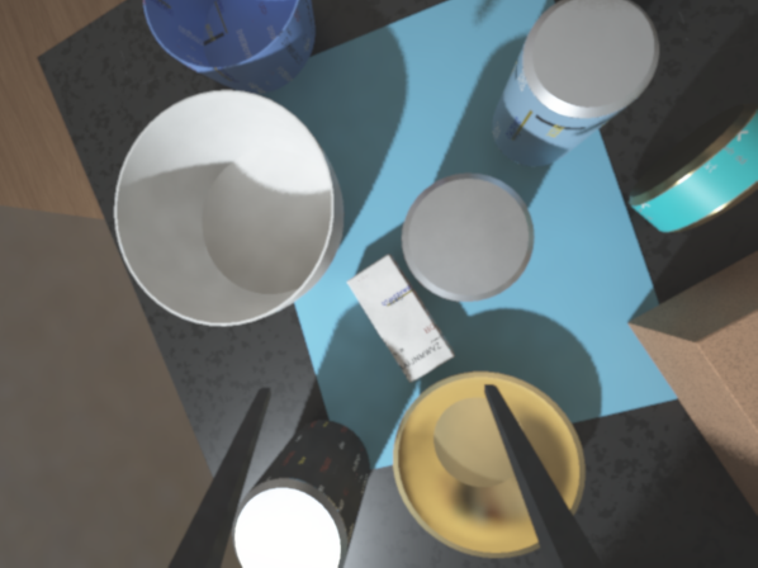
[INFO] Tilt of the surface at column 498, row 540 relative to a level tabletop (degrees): 68
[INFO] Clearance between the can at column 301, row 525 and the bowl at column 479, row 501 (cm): 2.5
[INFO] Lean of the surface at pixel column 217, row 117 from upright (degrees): 5
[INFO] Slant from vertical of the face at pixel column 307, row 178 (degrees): 90
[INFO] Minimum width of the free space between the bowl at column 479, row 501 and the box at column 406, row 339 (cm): 1.1
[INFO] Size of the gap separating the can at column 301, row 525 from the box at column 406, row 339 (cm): 6.9
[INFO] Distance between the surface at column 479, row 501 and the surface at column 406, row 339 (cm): 14.2
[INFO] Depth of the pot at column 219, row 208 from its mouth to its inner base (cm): 9.2
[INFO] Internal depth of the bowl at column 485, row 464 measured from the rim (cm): 3.9
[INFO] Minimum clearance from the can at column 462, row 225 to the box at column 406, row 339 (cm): 1.1
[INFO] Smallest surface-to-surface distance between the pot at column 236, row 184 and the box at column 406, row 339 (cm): 1.8
